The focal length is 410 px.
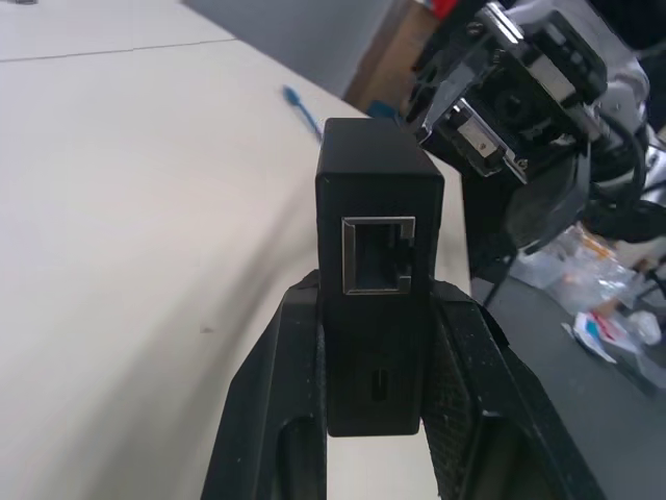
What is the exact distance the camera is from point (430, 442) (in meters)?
0.079

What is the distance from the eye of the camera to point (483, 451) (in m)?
0.060

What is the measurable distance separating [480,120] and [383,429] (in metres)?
0.131

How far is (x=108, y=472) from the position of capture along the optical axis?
0.148 meters

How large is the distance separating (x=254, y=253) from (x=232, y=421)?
0.229 metres

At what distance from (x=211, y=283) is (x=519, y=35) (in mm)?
197

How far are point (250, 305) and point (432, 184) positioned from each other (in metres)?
0.192

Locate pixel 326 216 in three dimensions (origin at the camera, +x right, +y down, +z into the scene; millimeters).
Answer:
(-1, -6, 73)

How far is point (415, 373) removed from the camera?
7.9cm

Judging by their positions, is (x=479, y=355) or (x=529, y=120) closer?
(x=479, y=355)

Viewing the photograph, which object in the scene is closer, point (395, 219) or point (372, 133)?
point (395, 219)

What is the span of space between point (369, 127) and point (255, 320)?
0.532 ft

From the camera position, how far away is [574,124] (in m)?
0.151

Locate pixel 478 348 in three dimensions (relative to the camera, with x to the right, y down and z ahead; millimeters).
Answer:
(23, 16, 67)

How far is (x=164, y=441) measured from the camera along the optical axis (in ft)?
0.542

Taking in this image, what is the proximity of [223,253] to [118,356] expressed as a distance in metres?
0.100

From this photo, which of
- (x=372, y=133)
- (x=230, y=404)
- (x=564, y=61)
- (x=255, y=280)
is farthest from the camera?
(x=255, y=280)

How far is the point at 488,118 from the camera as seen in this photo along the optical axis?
16.7 centimetres

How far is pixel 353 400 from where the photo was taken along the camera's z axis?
0.083 m

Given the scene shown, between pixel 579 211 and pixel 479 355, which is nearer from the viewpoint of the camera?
pixel 479 355

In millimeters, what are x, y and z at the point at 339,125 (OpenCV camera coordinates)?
(2, -32, 104)

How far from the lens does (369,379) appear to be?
0.081 metres

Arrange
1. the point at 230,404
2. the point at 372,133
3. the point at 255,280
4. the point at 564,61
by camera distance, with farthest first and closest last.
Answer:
the point at 255,280 → the point at 564,61 → the point at 372,133 → the point at 230,404
